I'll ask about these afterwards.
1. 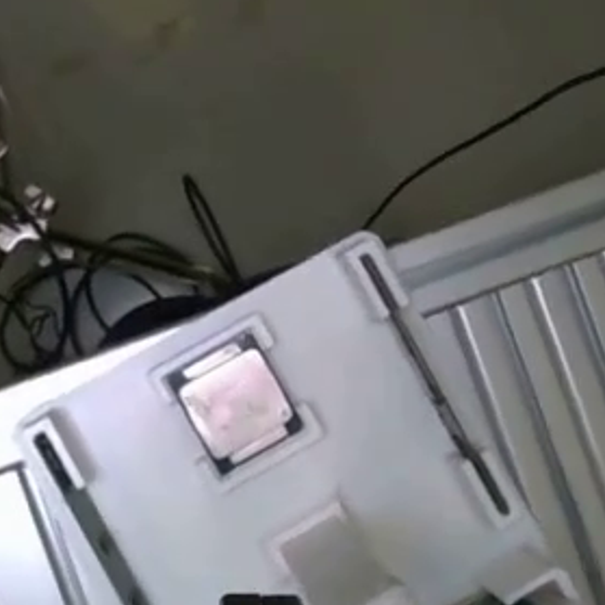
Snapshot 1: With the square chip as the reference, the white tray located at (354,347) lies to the right in the picture.
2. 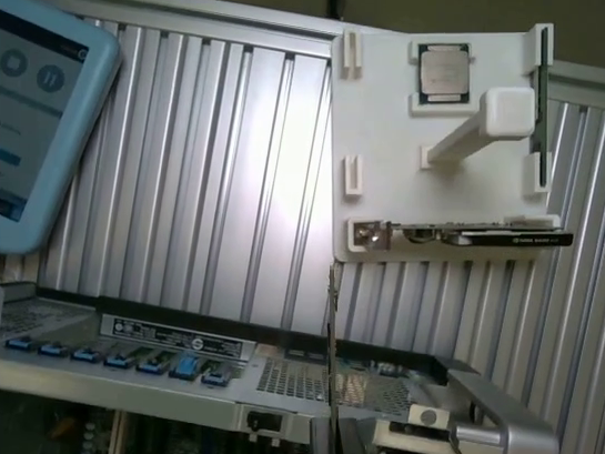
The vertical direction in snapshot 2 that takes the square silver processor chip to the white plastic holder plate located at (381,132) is down.
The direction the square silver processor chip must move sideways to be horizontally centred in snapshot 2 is left.
